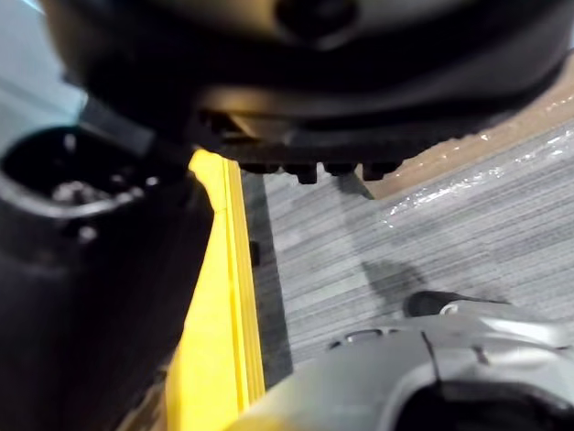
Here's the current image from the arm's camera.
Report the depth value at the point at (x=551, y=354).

Close to 8.4 centimeters.

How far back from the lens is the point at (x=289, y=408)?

About 7.9 centimeters from the camera.

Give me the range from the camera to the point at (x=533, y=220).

Depth: 54.5 centimeters.

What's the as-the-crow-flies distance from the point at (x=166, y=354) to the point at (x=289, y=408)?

Close to 3.9 centimeters.

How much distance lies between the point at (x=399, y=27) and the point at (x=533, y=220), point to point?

Estimated: 69.5 centimeters.

